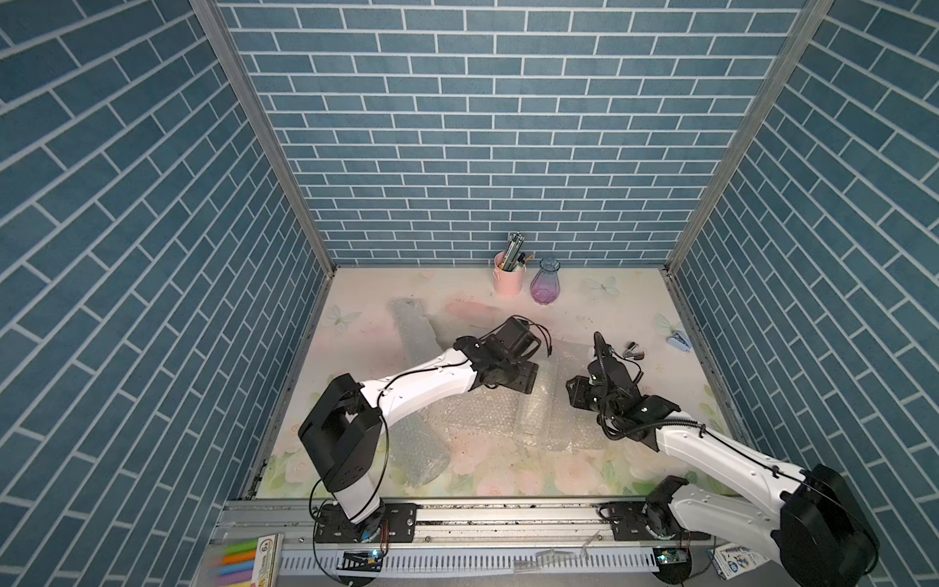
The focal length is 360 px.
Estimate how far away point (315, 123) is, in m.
0.897
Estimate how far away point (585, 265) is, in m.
1.286
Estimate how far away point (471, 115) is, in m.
0.883
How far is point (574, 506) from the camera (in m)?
0.789
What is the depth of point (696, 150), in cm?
95.7
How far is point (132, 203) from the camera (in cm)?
56.7
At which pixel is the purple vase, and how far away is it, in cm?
(546, 284), 107.3 cm
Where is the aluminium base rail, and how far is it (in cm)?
(442, 525), 76.2 cm
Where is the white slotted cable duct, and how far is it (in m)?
(328, 561), 0.713 m
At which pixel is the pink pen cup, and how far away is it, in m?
(507, 283), 1.123 m
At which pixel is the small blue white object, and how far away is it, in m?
(679, 340), 1.031 m
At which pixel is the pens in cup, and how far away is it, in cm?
(513, 259), 110.1 cm
